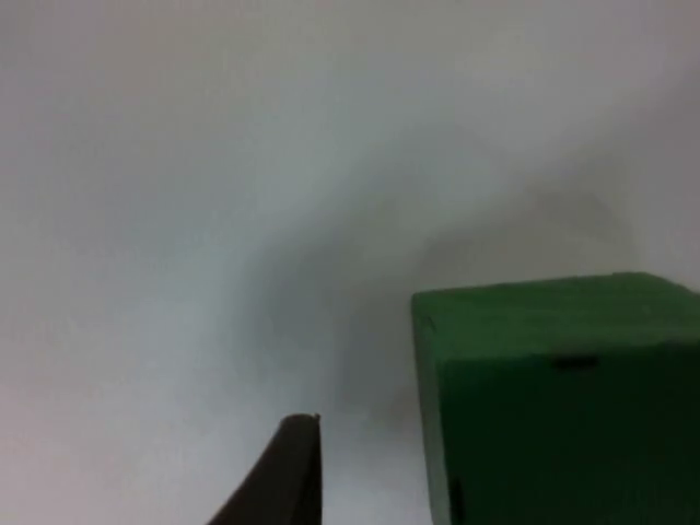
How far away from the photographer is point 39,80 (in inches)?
5.39

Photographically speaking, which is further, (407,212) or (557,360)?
(407,212)

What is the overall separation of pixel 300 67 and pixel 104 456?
0.095 m

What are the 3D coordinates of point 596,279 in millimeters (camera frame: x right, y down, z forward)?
(52, -1, 141)

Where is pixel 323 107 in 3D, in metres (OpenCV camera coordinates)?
(-0.005, -0.036, 0.138)

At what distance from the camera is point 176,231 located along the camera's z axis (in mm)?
142

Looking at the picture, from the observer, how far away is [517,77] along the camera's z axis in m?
0.137

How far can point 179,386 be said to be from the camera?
0.147 m

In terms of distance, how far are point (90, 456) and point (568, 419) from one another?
0.105 metres

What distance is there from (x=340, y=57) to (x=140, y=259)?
2.34 inches

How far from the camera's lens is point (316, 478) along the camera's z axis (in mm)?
104

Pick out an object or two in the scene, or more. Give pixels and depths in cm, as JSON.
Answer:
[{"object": "green cube", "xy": [558, 383], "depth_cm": 9.5}]

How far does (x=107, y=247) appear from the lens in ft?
0.466

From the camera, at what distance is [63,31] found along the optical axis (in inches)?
5.33

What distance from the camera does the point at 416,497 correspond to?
15.1 cm

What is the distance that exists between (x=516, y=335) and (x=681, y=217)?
0.062 m

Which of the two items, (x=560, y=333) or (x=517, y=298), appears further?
(x=517, y=298)
